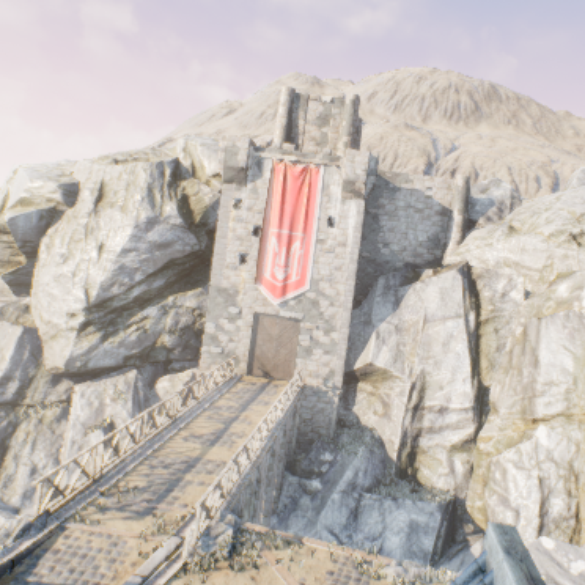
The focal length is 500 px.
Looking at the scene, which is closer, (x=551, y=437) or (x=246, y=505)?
(x=246, y=505)

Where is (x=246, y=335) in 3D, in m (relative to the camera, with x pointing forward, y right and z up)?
(32.41, -2.73, -2.61)

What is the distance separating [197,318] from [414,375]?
574 inches

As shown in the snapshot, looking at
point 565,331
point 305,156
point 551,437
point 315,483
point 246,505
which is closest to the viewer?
point 246,505

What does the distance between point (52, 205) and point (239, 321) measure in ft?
54.3

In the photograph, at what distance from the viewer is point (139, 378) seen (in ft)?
111

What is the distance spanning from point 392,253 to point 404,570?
74.6 feet

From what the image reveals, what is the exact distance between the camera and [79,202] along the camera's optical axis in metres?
37.5

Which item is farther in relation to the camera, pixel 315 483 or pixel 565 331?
pixel 315 483

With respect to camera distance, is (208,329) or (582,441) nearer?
(582,441)

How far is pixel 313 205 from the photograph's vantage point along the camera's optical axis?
102ft

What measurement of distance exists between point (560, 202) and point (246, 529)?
88.0ft

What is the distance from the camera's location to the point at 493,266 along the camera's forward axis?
30.1m

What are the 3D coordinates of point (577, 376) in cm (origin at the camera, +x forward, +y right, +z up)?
(2209, 1325, -390)

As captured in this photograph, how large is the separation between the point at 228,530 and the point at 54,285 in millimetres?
25723

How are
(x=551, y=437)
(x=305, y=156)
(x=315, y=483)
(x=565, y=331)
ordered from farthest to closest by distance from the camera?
(x=305, y=156)
(x=315, y=483)
(x=565, y=331)
(x=551, y=437)

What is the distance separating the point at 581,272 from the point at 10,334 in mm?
35049

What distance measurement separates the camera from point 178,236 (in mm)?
33851

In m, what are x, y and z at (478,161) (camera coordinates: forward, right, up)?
(64.51, 25.31, 17.86)

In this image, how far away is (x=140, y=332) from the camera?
3388cm

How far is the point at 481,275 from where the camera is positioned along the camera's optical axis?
3033 centimetres

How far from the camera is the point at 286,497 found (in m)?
29.3

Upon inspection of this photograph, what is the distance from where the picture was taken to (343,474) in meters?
28.3
